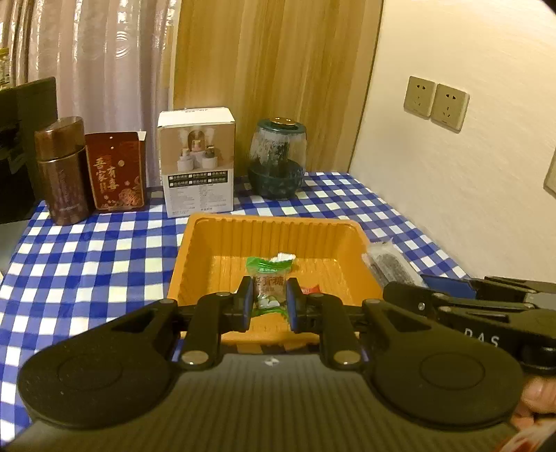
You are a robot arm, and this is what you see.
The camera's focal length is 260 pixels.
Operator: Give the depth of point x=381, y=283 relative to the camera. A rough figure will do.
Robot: I'd say 0.18 m.
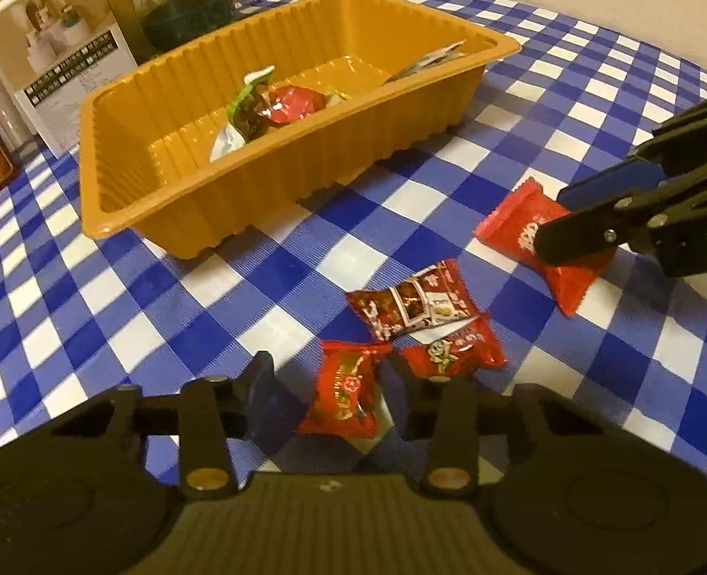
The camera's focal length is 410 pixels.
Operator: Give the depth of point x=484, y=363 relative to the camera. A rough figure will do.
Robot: I'd say 0.16 m.
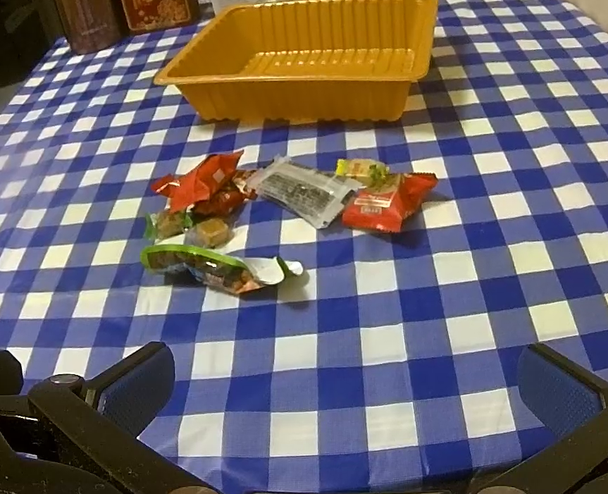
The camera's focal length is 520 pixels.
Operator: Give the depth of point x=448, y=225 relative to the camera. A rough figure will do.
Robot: I'd say 0.38 m.
